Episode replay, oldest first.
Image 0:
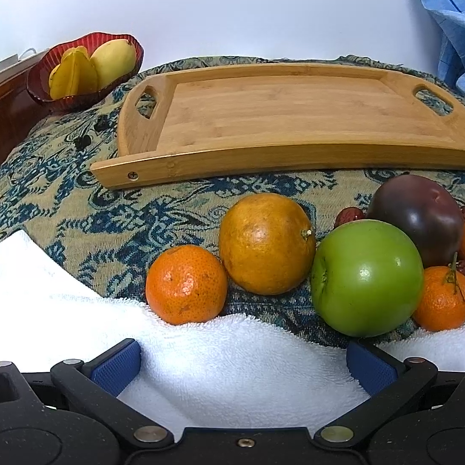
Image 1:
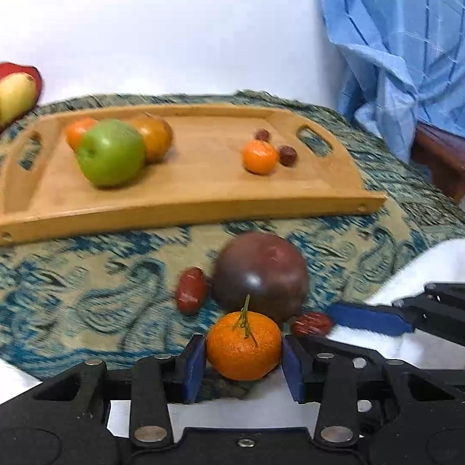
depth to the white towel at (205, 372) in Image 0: 5.3 inches
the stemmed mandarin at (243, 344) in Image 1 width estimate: 1.4 inches
